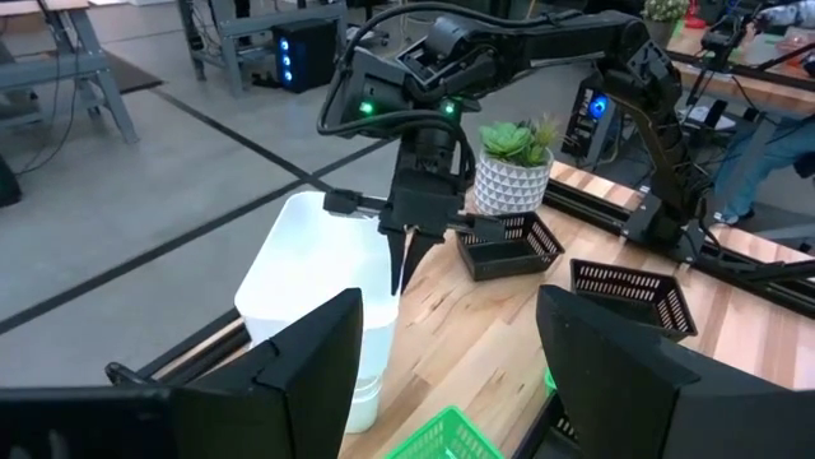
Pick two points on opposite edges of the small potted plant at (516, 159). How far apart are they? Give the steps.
Real span ≈ 15.8 cm
Edge pixels: (516, 124), (516, 212)
Span in pixels = 212 - 124 = 88 px
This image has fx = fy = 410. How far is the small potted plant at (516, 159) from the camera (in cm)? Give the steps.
Distance = focal length * real span / span in pixels = 410 * 15.8 / 88 = 73.6 cm
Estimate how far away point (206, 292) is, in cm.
174.9
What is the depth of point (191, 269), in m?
1.85
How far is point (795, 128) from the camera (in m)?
1.59
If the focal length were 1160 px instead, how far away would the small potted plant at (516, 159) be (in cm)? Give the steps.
Distance = focal length * real span / span in pixels = 1160 * 15.8 / 88 = 208.3 cm
